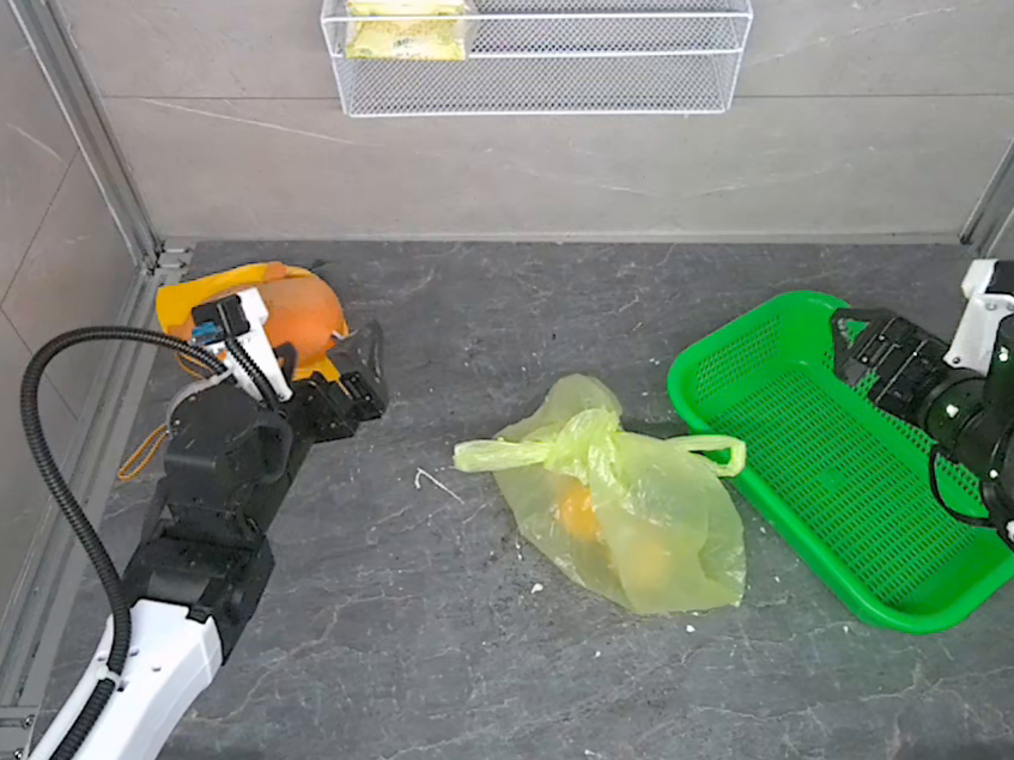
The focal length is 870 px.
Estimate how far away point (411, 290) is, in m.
1.178
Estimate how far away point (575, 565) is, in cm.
89.9
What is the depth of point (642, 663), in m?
0.865
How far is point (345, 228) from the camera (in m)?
1.261
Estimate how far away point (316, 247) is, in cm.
123.8
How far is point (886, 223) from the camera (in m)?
1.253
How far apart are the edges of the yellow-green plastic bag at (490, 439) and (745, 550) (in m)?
0.285
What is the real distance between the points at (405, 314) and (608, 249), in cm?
30.0
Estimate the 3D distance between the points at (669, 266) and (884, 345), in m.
0.555
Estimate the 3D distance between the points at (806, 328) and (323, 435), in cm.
61.0
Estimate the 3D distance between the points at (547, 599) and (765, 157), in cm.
63.7
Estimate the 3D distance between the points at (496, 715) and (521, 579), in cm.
13.6
